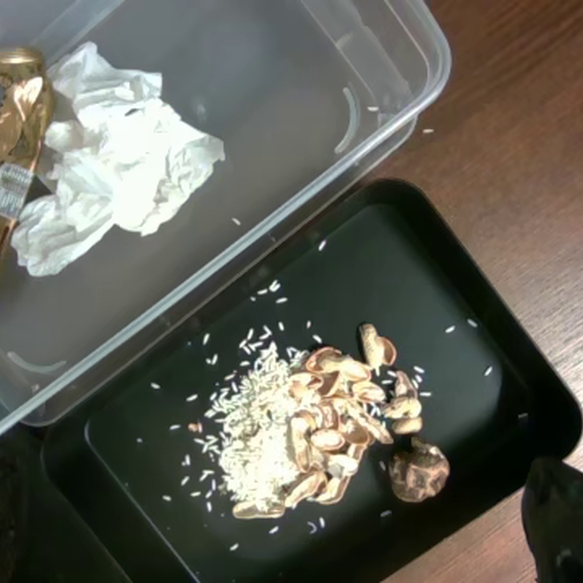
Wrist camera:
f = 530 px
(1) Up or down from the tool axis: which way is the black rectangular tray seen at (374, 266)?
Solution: Down
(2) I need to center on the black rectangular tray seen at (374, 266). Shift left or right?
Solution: Right
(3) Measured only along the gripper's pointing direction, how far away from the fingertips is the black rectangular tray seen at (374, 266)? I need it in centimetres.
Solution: 22.7 cm
